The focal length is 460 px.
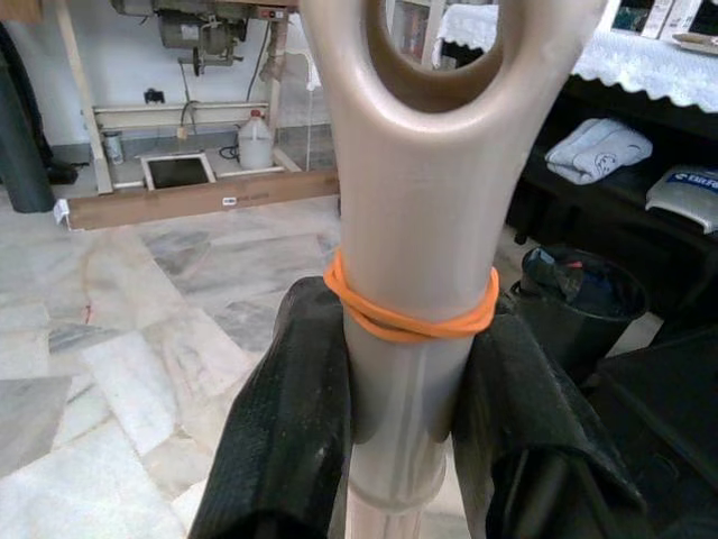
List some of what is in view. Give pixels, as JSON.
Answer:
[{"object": "orange band", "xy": [410, 320]}]

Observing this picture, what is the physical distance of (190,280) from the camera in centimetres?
135.5

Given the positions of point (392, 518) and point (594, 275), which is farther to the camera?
point (594, 275)

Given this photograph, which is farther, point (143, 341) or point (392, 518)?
point (143, 341)

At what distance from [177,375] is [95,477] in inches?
10.31

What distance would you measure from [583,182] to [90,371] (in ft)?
4.162

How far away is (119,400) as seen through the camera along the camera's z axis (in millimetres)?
996

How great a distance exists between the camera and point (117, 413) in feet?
3.184

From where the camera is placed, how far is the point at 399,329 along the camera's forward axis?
62 millimetres

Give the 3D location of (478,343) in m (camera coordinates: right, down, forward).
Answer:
(0.020, 0.013, 0.078)

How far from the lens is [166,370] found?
42.40 inches

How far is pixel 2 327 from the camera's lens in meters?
1.132

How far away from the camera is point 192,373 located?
3.528 feet

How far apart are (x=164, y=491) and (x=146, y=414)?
18.5 centimetres

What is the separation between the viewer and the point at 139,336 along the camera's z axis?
115.5cm

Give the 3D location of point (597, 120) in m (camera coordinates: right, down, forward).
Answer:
(0.618, -0.392, 1.199)
